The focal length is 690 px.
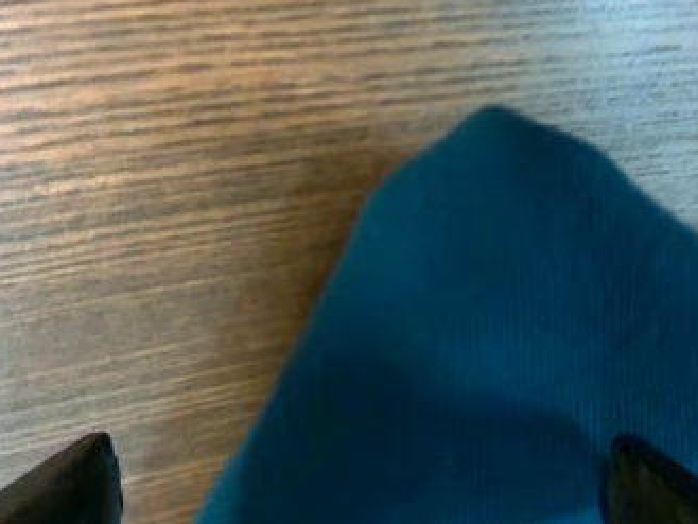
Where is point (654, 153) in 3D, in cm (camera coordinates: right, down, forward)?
(8.0, -2.8, 17.5)

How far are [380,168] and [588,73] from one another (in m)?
0.056

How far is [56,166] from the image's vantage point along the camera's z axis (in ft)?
0.455

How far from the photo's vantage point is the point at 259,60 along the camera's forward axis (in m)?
0.141

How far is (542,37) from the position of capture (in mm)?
155

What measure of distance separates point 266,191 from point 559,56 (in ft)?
0.247

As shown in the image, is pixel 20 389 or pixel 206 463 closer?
pixel 20 389

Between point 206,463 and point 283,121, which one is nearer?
point 283,121

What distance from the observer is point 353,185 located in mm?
157

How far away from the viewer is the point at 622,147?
6.77 inches

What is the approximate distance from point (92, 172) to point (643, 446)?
113mm

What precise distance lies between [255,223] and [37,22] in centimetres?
5.9

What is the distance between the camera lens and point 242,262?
157 mm

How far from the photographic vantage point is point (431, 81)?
0.152m

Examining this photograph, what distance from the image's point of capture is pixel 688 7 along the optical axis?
0.162 metres

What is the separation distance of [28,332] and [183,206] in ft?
0.141

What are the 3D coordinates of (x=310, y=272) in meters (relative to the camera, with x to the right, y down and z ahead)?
(-0.009, 0.002, 0.163)

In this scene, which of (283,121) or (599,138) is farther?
(599,138)

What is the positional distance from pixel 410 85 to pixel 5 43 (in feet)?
0.267

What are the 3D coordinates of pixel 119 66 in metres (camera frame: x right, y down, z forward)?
(-0.045, -0.038, 0.134)

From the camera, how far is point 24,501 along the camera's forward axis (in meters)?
0.075
